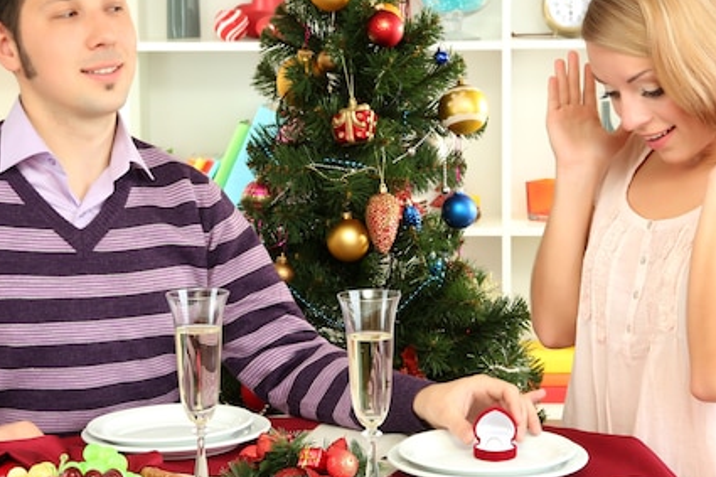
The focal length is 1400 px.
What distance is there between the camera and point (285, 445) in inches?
61.0

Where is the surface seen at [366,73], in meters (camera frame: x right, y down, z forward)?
(0.01, -0.28, 2.41)

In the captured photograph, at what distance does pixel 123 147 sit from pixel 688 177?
0.84 meters

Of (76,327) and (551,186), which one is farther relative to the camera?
(551,186)

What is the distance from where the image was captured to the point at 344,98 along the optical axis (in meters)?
2.44

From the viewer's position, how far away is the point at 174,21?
3.79 metres

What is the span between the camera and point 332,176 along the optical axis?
2405 mm

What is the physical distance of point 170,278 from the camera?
205 centimetres

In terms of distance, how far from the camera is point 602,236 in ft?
6.97

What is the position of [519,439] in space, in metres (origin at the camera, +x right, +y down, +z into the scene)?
(0.19, 0.24, 1.68)

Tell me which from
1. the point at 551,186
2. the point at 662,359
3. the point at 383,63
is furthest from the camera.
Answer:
the point at 551,186

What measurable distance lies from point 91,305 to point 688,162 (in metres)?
0.89

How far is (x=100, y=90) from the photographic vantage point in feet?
6.74

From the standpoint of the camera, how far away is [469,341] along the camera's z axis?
98.8 inches

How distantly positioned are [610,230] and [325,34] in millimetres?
640

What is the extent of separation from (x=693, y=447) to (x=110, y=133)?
969 mm

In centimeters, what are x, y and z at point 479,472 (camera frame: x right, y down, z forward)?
(14, 26, 157)

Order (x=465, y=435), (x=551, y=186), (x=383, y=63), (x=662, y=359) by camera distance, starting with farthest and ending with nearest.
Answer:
1. (x=551, y=186)
2. (x=383, y=63)
3. (x=662, y=359)
4. (x=465, y=435)

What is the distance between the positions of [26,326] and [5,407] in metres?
0.12

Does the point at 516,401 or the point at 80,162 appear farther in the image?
the point at 80,162

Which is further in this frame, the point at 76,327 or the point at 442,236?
the point at 442,236

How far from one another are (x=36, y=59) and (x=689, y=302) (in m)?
1.01

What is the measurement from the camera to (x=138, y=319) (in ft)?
6.58
